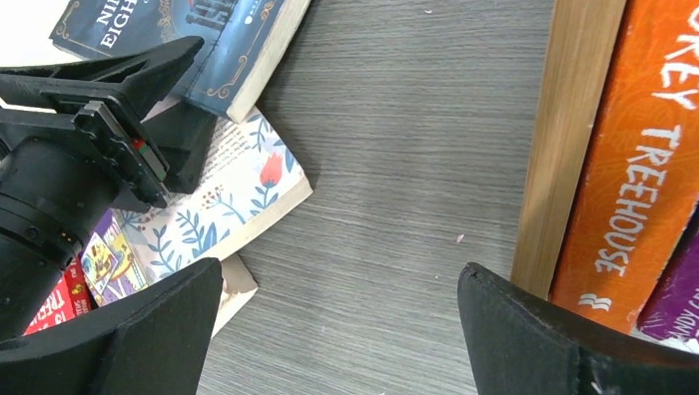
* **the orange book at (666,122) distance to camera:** 3.4 in
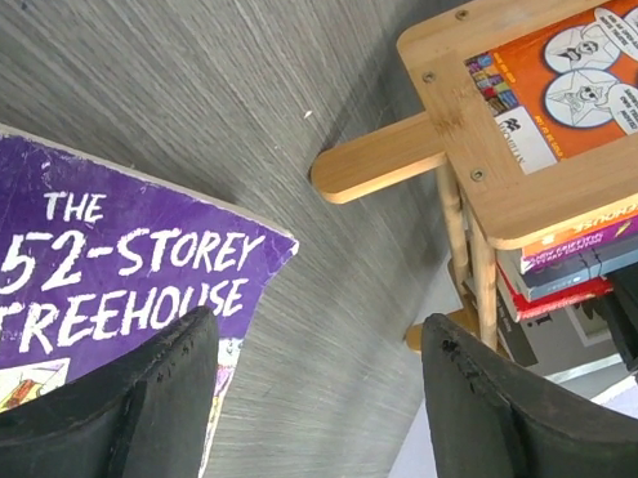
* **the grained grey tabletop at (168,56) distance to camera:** 7.6 in
